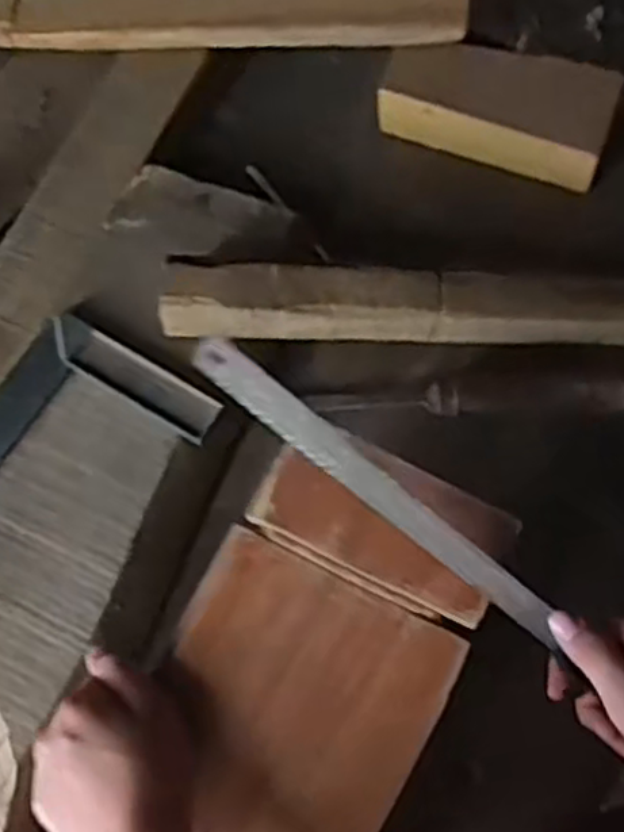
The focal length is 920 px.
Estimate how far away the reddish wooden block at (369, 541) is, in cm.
45.3
